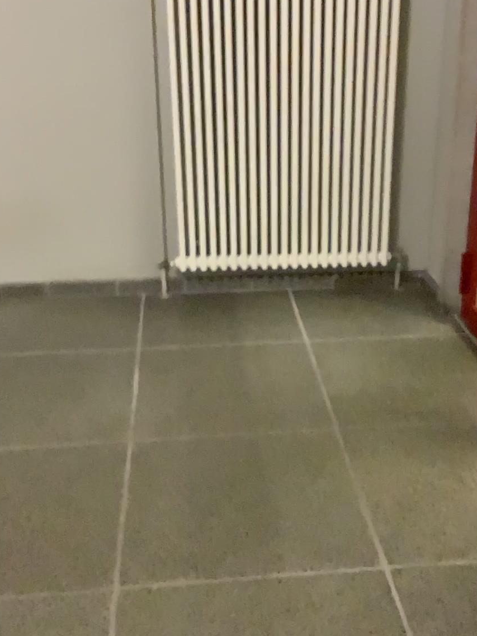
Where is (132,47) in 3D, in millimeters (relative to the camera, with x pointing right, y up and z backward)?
(-441, 1134, -3787)

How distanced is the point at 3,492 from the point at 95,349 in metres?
1.02

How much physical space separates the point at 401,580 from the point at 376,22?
2.39 meters

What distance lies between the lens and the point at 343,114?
12.5ft

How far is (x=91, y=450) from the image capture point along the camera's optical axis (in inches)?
112

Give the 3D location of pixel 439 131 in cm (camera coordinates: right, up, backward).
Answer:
(89, 83, -393)

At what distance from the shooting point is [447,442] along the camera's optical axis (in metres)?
2.85

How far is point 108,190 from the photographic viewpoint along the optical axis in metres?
4.00

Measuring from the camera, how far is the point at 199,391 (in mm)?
3208

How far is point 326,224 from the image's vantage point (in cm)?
400

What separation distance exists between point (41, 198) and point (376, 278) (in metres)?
1.56

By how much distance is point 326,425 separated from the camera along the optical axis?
2966mm

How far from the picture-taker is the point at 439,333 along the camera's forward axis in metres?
3.68

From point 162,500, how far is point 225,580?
1.34 ft

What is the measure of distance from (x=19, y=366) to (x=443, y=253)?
195 centimetres

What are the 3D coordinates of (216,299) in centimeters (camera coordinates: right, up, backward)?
(-10, 8, -401)

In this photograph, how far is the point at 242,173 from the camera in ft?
12.8
